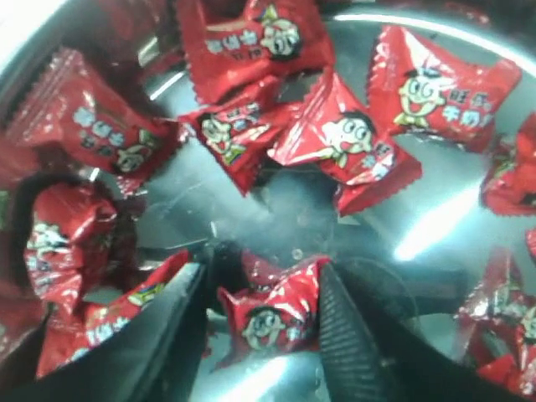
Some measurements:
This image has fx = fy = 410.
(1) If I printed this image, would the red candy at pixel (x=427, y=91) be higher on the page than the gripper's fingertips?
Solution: yes
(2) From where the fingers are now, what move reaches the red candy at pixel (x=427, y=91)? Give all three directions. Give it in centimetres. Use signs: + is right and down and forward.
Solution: 4.2, -5.7, 0.7
